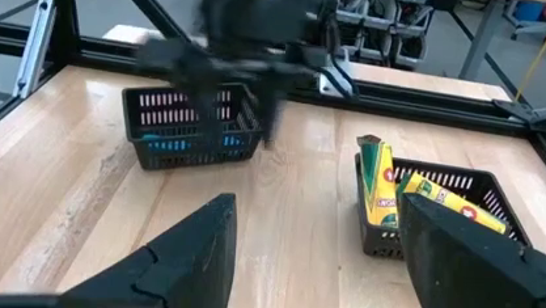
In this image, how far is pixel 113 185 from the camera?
0.46m

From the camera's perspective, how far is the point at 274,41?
0.36 meters

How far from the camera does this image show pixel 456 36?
11.580 feet

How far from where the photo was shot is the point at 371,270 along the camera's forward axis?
0.41 m

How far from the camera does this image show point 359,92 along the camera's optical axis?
26.42 inches

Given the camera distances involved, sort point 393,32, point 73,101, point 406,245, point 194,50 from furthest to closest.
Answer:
1. point 393,32
2. point 73,101
3. point 194,50
4. point 406,245

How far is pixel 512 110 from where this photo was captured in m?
0.68

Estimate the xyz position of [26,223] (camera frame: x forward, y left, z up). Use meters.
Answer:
(0.401, 0.230, -0.065)

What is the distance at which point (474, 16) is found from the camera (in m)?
4.11

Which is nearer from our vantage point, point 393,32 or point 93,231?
point 93,231

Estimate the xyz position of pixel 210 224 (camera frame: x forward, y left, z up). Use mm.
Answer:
(86, 12, -14)

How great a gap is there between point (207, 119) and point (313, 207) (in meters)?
0.16

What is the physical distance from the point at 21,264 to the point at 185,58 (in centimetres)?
22.3

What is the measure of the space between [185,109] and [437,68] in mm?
2686

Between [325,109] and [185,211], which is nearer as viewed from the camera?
[185,211]

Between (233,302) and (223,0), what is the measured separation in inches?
10.03

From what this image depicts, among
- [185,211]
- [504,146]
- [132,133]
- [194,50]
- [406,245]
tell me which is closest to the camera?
[406,245]

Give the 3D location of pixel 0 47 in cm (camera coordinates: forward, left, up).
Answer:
(65.7, 42.3, 16.5)

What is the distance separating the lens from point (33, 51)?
0.58 metres

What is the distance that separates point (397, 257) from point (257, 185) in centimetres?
16.7

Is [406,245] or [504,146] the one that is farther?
[504,146]

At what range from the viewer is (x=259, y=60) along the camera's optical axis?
386 mm

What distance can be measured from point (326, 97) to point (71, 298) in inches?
24.60
